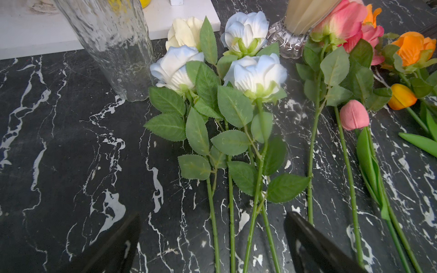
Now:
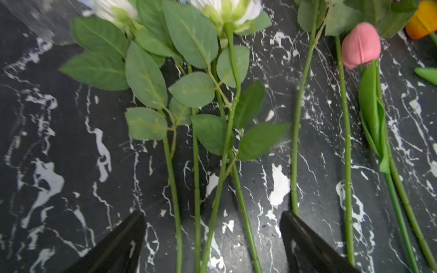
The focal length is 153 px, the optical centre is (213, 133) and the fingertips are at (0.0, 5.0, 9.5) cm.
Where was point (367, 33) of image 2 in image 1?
[358, 108]
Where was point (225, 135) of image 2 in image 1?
[256, 179]
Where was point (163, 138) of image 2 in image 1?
[207, 179]
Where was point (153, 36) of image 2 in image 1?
[206, 104]
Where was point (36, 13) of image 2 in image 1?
[123, 80]
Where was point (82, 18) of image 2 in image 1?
[156, 88]
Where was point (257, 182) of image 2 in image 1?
[280, 221]
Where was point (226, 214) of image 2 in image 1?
[255, 248]
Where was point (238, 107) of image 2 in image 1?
[265, 158]
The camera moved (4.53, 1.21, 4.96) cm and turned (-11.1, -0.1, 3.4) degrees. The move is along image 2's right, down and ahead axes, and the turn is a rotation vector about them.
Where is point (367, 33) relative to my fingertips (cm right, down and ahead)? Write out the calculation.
Same point in image 1: (358, 108)
Lens distortion: small, but non-square pixels can throw off triangulation
Depth by eye ≈ 17.3 cm
Right of the camera ≈ 17.5 cm
Down from the camera ≈ -10.6 cm
Offset = (right, down, depth) - fingertips = (17.5, -10.6, 17.3) - (0.0, 5.0, 9.5) = (17.5, -15.6, 7.8) cm
Would the fingertips close on that exact spot? no
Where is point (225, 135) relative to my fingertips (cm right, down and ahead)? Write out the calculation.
Same point in image 1: (256, 179)
Lens distortion: small
Without the rotation = (256, 179) rotated by (11.1, 0.1, -3.4) degrees = (256, 146)
Parallax in x = 256 - 225 = 31 px
Pixels from centre = 256 - 213 = 43 px
Depth = (focal length × move right - pixels from centre × move ahead) / parallax = (153 × 4.53 - 43 × 4.96) / 31 = (693.09 - 213.28) / 31 = 479.81 / 31 = 15.5 cm
Right of the camera = (x - centre x) × depth / focal length = (225 - 213) × 15.5 / 153 = 1.2 cm
Down from the camera = (y - centre y) × depth / focal length = (135 - 133) × 15.5 / 153 = 0.2 cm
Offset = (right, down, depth) - fingertips = (1.2, 0.2, 15.5) - (0.0, 5.0, 9.5) = (1.2, -4.8, 6.0) cm
Would the fingertips close on that exact spot? no
